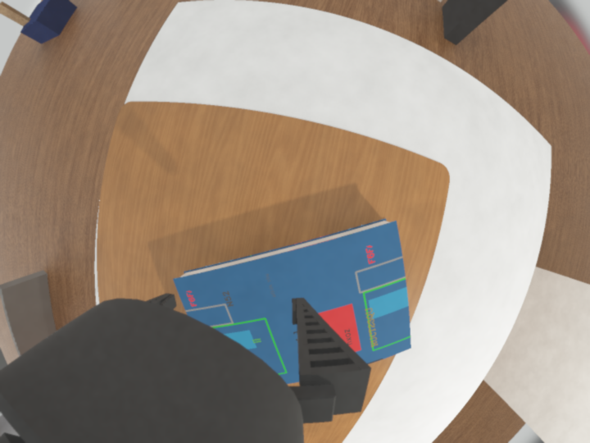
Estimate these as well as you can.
forward reach from the gripper tips to the book - 44mm
the book vertical displacement from fingertip boresight, wrist camera - Up by 4mm
the surface at (x=263, y=242) forward distance from tips along the gripper's axis - 67mm
